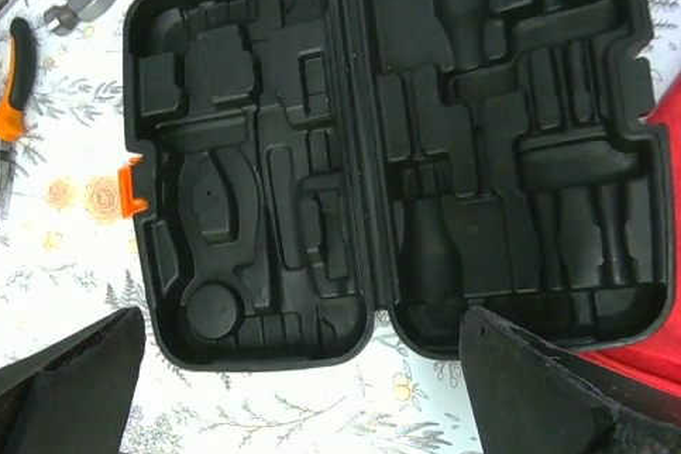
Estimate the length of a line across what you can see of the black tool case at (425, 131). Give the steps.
Actual size ≈ 28.9 cm
Opposite edges: (134, 152), (641, 117)
Apparent size = √((641 − 134)² + (152 − 117)²) = 508 px
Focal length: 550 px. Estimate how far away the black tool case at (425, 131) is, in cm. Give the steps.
Depth = focal length × actual size / apparent size = 550 × 28.9 / 508 = 31.3 cm
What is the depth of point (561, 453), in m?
0.089
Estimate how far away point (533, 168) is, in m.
0.294
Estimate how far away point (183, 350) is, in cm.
36.0
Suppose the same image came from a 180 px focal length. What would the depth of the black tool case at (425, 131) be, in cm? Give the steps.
Depth = focal length × actual size / apparent size = 180 × 28.9 / 508 = 10.2 cm
